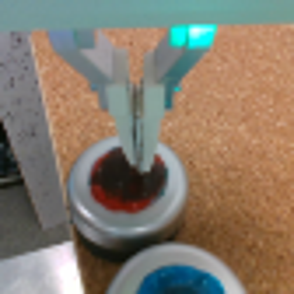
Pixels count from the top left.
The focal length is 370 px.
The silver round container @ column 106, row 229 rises 4cm from the tabletop.
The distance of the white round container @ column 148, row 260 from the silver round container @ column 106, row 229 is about 3cm.
